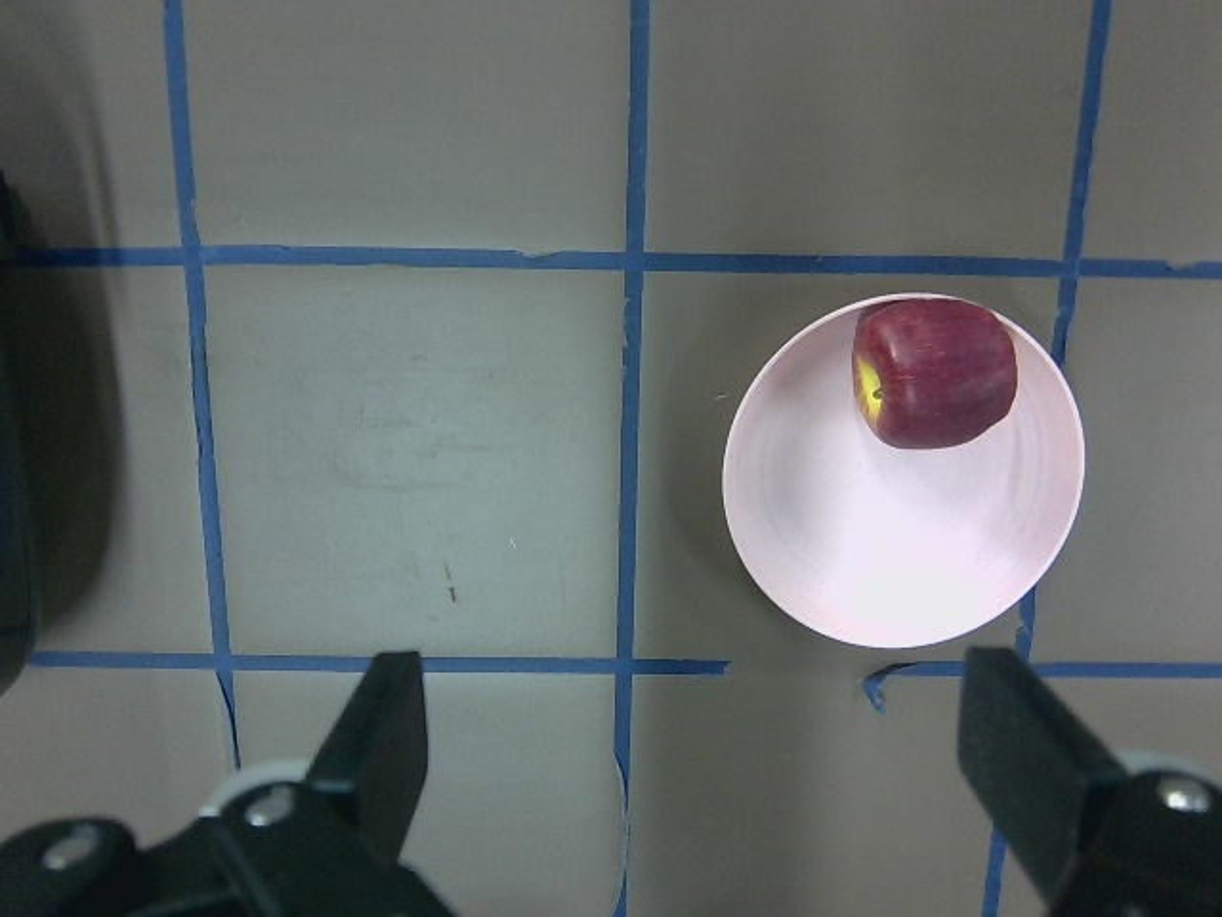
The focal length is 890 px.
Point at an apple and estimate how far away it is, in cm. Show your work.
Pixel: (936, 367)
Edges: (852, 373), (1016, 373)
Size in pixels = 1016 - 852 = 164 px
Actual size ≈ 7.9 cm
Depth = focal length * actual size / size in pixels = 890 * 7.9 / 164 = 42.9 cm
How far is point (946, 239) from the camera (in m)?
0.483
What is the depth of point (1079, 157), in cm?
47.5
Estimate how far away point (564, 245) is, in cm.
48.0
